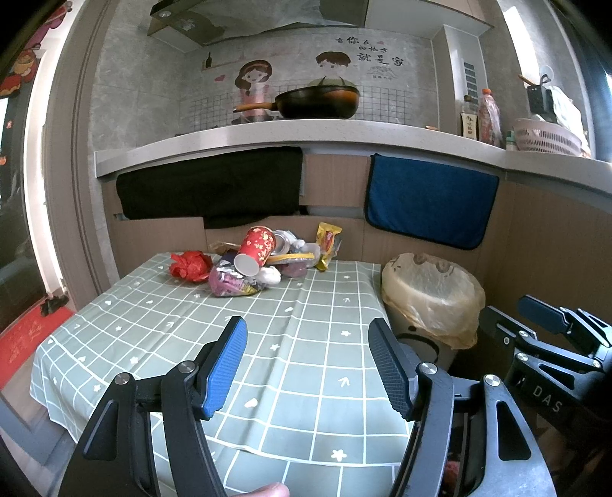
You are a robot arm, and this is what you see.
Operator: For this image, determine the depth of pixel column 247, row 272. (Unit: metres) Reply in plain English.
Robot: Measured from the camera, pixel column 247, row 272 is 0.412 m away.
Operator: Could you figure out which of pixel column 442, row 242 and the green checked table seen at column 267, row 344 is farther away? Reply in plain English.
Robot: In this photo, of pixel column 442, row 242 and the green checked table seen at column 267, row 344, the more distant one is pixel column 442, row 242.
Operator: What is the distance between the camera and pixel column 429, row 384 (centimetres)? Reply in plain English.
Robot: From the lens, pixel column 429, row 384 is about 6.4 cm away.
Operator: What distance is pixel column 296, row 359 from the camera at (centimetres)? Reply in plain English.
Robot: From where the picture was taken, pixel column 296, row 359 is about 28.5 cm away.
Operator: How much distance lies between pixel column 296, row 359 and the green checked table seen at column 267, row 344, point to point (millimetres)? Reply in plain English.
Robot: Pixel column 296, row 359 and the green checked table seen at column 267, row 344 sit about 50 mm from each other.
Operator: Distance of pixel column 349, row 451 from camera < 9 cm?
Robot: No
